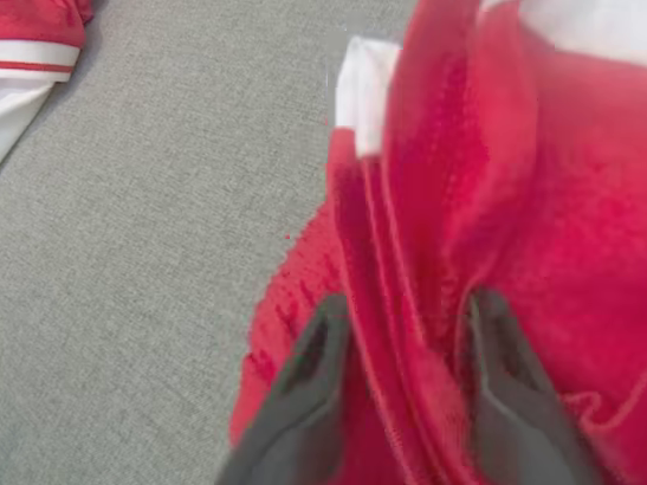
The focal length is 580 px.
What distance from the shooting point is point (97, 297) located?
224mm

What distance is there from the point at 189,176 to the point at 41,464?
0.363ft

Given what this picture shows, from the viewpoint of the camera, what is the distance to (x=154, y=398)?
18.7 cm

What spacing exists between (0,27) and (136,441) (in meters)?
0.207

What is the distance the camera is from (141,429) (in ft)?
0.609

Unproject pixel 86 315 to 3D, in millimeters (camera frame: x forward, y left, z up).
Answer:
(223, 85, -26)

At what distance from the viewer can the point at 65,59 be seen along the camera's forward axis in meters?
0.300

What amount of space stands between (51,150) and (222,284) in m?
0.150

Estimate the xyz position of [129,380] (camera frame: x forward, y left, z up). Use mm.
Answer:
(197, 62, -45)

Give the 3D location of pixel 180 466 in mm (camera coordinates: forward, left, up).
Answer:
(171, 40, -64)

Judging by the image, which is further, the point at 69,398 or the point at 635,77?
the point at 69,398

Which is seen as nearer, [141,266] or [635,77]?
[635,77]

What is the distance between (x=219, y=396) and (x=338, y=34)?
0.129m

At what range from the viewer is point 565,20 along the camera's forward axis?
0.147 metres

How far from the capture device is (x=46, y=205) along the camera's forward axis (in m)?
0.273

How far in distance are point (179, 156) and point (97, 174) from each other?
1.89 inches

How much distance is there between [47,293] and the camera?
244 millimetres

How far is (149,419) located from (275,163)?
0.089 metres

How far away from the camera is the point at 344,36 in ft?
0.685

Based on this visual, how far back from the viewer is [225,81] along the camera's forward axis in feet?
0.776
